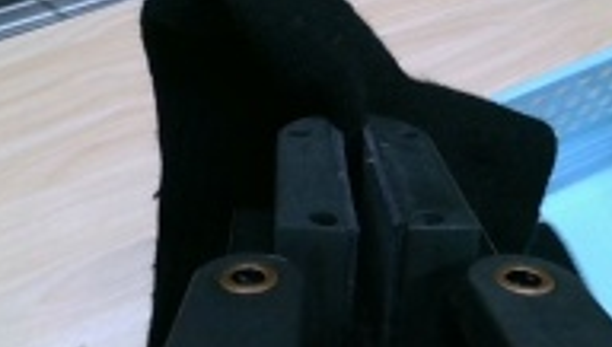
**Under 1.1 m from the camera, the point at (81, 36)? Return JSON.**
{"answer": true}

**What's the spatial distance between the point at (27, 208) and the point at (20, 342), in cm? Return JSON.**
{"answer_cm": 7.7}

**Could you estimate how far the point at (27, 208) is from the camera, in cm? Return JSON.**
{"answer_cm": 38.9}

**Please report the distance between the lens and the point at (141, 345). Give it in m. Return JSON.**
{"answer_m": 0.354}

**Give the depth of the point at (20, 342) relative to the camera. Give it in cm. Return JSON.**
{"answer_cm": 35.3}

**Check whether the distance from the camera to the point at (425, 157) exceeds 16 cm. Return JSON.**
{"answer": false}

